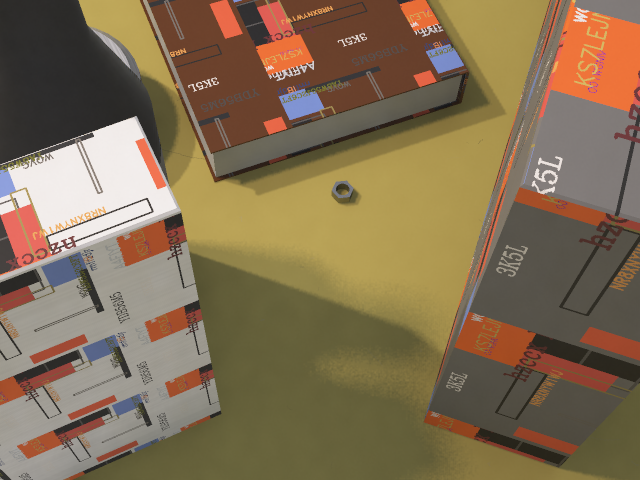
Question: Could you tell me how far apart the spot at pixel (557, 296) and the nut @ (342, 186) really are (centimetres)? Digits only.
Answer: 20.3

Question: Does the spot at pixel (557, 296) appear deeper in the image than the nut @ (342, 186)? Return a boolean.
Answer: false

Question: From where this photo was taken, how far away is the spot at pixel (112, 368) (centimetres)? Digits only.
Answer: 32.8

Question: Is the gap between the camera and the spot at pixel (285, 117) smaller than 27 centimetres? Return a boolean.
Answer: false

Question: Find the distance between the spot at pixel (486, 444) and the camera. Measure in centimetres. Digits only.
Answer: 41.7

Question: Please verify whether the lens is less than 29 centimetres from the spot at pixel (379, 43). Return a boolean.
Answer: false

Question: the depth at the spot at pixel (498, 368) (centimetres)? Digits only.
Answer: 34.5

